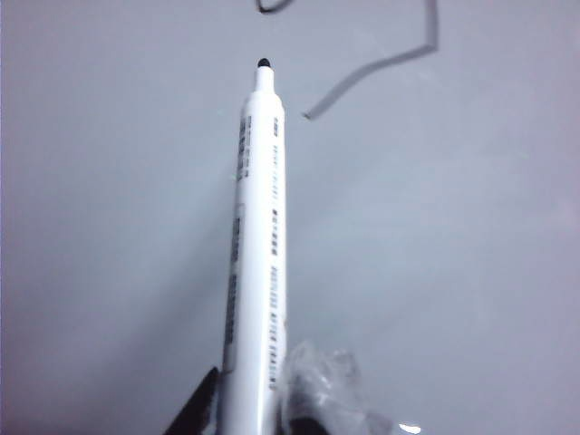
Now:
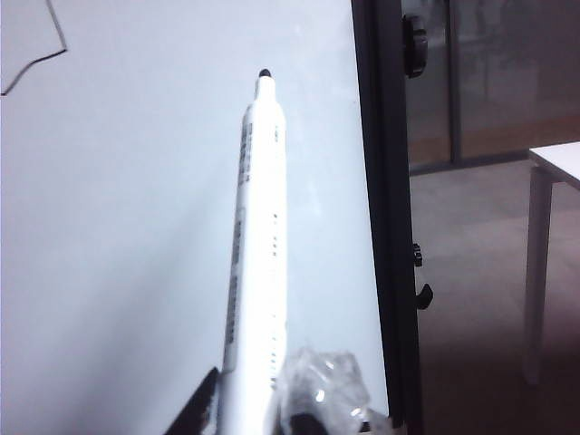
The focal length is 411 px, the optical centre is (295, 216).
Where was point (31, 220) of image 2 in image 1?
[303, 277]
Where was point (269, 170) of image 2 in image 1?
moved
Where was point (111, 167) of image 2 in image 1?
[439, 225]
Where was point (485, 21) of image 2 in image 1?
out of view
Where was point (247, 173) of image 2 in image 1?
moved
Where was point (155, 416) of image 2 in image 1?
out of view
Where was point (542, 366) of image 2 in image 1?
out of view
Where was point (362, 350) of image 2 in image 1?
out of view
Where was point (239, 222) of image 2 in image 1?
moved
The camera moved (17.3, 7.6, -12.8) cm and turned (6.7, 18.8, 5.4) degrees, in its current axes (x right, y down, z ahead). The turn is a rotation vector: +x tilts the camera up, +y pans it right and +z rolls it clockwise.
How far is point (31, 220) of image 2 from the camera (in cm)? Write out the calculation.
In image 1: (303, 277)
Lens distortion: small
Corrected for the turn = (303, 277) rotated by (-6.7, -18.8, -5.4) degrees = (171, 337)
Shift in x = 171 - 31 = 140 px
Pixels from centre = 171 - 295 = -124 px
Depth = (focal length * move right - pixels from centre * move ahead) / shift = (411 * 17.3 - (-124) * (-12.8)) / 140 = (7110.3 - 1587.2) / 140 = 5523.1 / 140 = 39.5 cm
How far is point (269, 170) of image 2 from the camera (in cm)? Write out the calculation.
In image 1: it moved, so can't triangulate
Depth by eye ~ 13.1 cm
